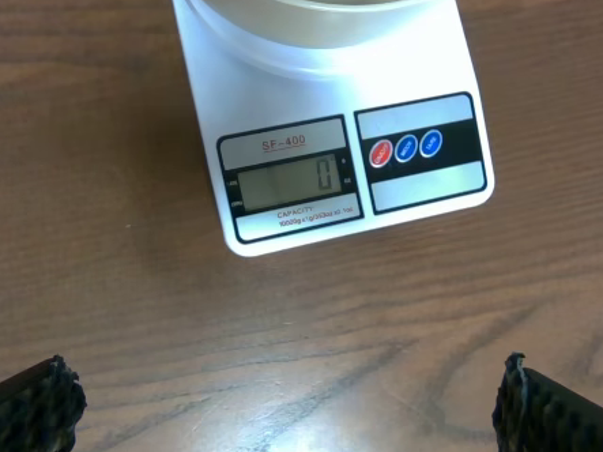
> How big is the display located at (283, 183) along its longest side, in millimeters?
50 mm.
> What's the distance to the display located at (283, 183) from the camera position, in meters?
0.225 m.
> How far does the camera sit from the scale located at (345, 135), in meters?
0.230 m.
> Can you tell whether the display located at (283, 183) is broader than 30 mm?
Nope.
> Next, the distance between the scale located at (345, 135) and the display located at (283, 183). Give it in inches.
1.6 in.
